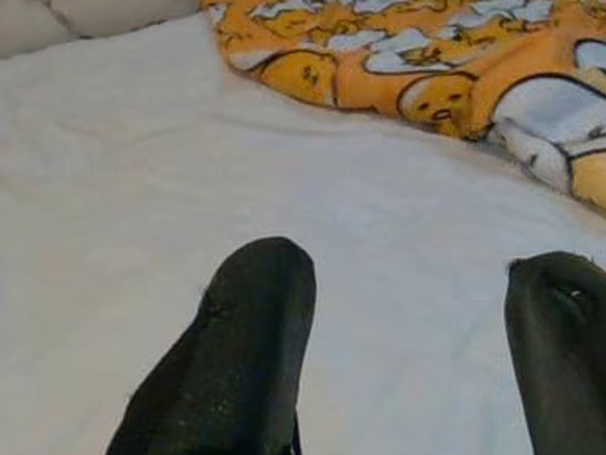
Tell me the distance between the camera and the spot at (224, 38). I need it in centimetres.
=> 103.7
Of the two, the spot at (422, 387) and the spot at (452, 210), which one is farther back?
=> spot at (452, 210)
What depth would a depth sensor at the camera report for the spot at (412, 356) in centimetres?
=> 40.1
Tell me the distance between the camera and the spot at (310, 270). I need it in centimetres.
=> 10.1
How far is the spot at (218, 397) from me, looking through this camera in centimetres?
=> 6.5
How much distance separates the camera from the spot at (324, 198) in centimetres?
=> 58.4
